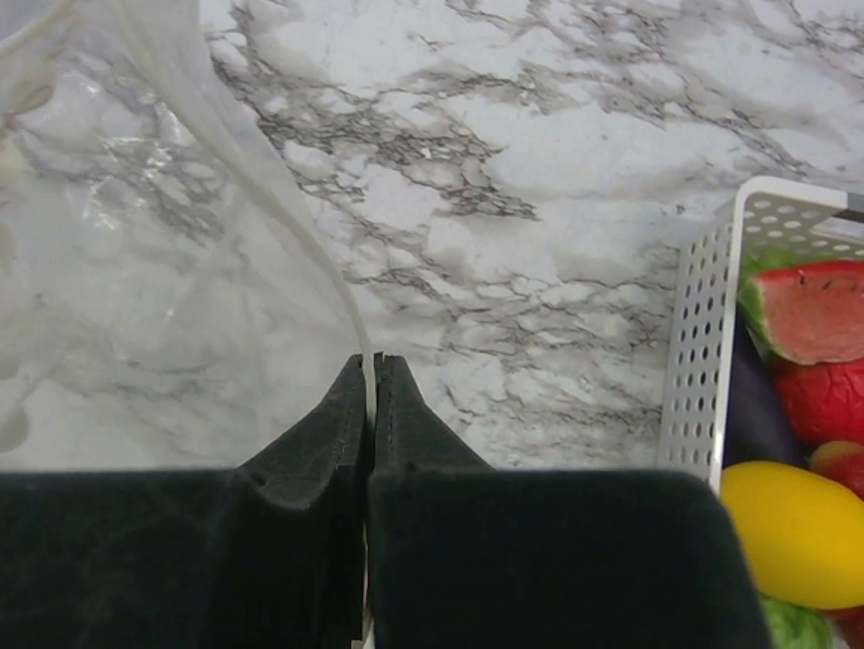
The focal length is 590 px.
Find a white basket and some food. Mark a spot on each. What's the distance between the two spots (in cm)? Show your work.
White basket: pixel (775, 214), depth ≈ 35.2 cm
Food: pixel (807, 533), depth ≈ 27.3 cm
Gap across the image ≈ 16.4 cm
Depth gap = 35.2 - 27.3 = 7.9 cm
Straight-line distance = √(gap across the image² + depth gap²) = √(16.4² + 7.9²) = 18.2 cm
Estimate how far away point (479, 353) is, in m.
0.389
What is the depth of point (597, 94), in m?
0.431
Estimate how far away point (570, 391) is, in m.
0.387
